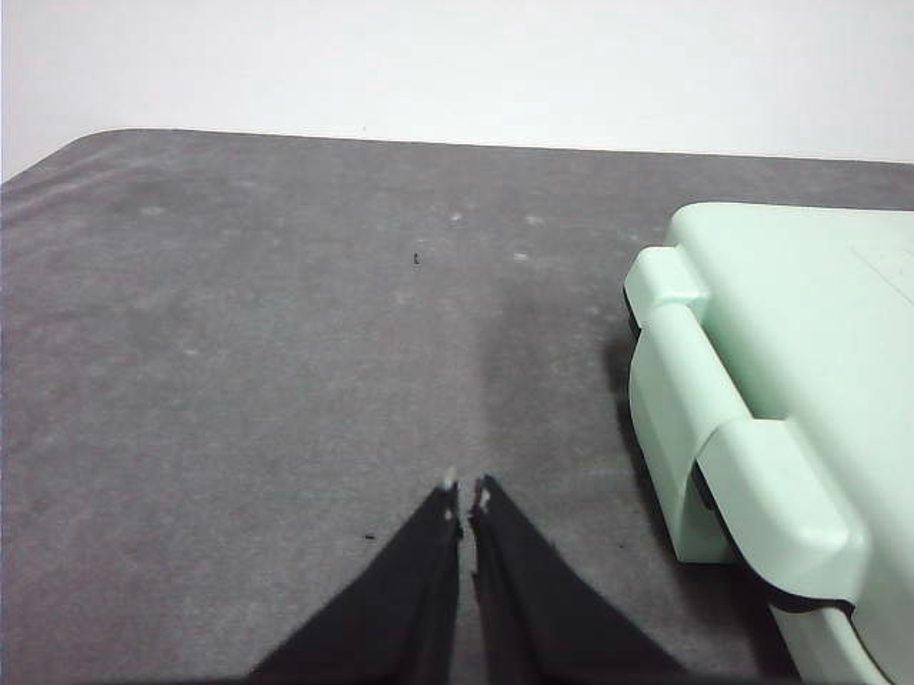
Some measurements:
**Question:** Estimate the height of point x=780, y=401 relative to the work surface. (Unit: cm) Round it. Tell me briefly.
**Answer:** It's 8 centimetres up.

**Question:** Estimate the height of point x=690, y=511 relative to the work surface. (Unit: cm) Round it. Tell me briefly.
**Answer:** It's 4 centimetres up.

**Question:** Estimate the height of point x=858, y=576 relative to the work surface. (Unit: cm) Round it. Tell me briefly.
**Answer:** It's 7 centimetres up.

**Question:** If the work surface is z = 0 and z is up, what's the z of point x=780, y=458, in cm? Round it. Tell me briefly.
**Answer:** It's 8 centimetres up.

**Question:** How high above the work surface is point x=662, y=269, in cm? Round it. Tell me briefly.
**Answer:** Its height is 8 centimetres.

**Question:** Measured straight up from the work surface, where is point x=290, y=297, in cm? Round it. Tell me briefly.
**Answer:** Its height is 0 centimetres.

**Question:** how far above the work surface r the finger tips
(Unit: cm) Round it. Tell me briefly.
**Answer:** The drop is 11 centimetres.

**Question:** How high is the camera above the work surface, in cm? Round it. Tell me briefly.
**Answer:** It's 21 centimetres up.

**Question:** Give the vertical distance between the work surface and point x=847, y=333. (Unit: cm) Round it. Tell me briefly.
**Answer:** Its height is 9 centimetres.

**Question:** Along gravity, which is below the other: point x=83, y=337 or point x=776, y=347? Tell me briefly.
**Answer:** It's point x=83, y=337.

